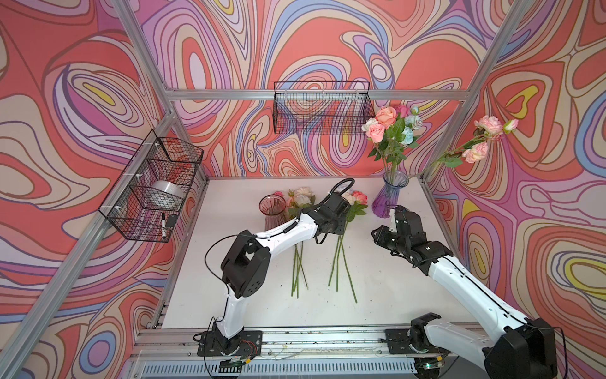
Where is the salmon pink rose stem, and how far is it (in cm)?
(386, 116), 77.9 cm
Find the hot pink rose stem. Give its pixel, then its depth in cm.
(403, 111), 88.5 cm
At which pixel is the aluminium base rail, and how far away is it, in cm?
(357, 352), 73.8 cm
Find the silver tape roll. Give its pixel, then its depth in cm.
(163, 189), 74.7 cm
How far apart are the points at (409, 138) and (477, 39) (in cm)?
40.3
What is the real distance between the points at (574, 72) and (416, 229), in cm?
54.8
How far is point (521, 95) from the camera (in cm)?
72.0
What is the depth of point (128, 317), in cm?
72.8
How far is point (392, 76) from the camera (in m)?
0.906
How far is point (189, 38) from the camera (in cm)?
78.4
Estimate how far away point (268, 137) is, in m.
1.103
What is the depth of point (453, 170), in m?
1.052
